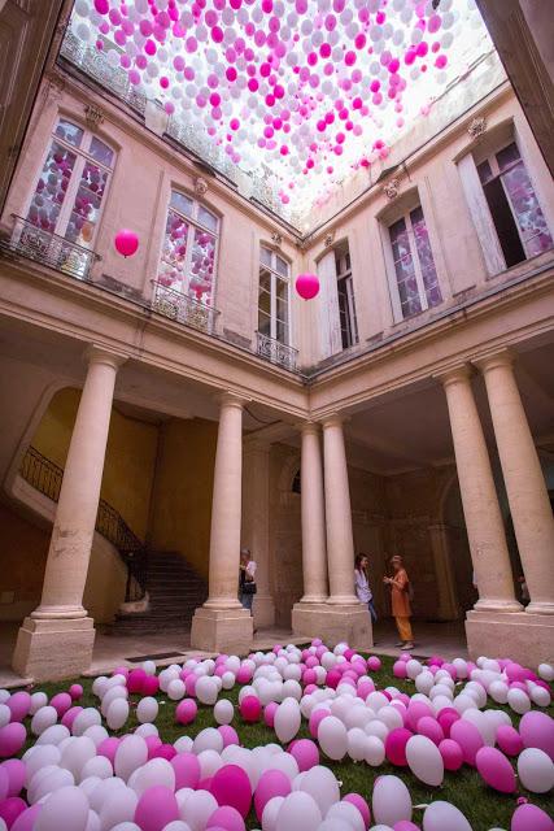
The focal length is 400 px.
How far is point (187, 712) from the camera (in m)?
3.365
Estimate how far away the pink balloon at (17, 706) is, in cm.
331.1
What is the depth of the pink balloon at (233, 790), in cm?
196.5
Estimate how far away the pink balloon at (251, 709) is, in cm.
340.8
